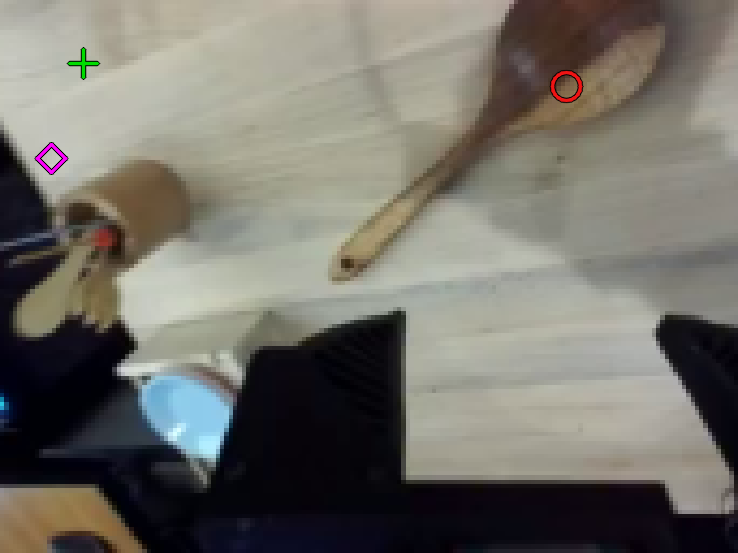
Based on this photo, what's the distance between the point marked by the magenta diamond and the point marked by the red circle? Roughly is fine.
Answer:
My estimate is 37 centimeters.
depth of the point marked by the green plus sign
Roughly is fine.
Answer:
The depth is 38 centimeters.
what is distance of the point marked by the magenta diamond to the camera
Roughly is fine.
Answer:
Roughly 43 centimeters from the viewpoint.
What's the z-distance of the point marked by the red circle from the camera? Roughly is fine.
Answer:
It's roughly 27 centimeters from the lens.
